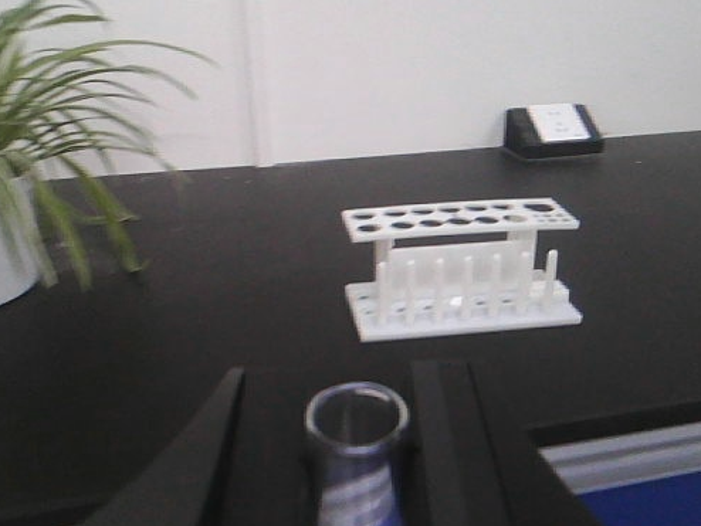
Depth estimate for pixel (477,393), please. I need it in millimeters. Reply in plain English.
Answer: Looks like 107 millimeters.
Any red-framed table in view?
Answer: No
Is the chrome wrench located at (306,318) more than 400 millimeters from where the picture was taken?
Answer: I can't answer that: there isn't a chrome wrench in the photo.
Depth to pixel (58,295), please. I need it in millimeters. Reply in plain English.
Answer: I'd estimate 745 millimeters.
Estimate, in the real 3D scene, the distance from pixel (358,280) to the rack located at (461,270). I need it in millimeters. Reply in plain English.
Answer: It comes to 133 millimeters.
